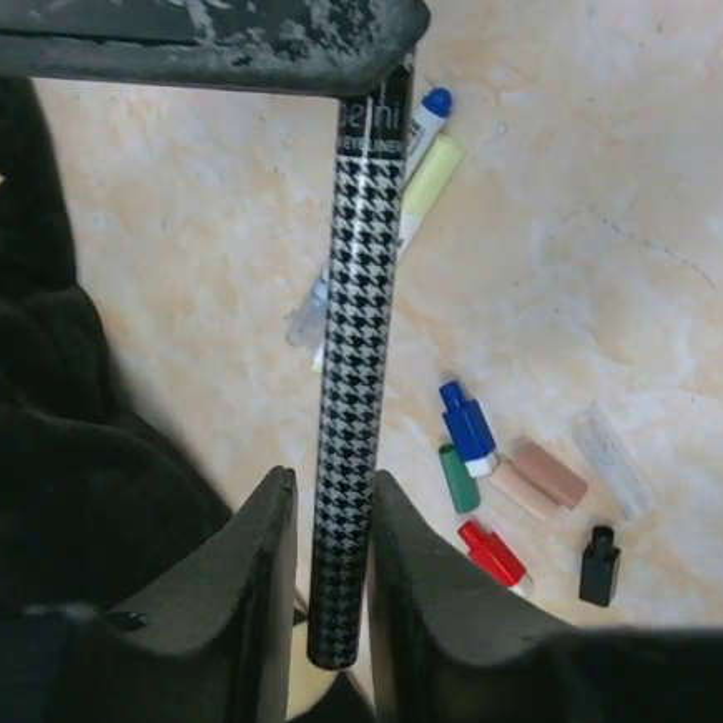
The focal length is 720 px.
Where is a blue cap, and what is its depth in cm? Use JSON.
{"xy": [462, 416], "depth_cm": 30.1}
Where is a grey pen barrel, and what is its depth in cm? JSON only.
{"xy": [374, 115], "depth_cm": 9.2}
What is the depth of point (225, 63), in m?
0.083
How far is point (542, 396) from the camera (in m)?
0.288
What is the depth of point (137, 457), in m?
0.400
